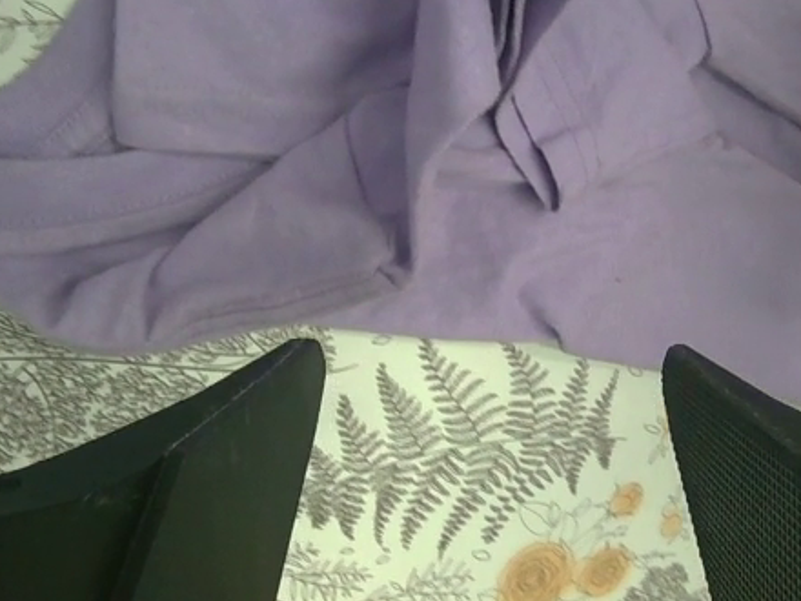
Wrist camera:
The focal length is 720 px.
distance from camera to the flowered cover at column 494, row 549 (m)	0.313
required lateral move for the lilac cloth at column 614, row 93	right
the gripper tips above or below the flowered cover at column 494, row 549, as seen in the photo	above
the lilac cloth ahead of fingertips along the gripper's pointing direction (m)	0.123
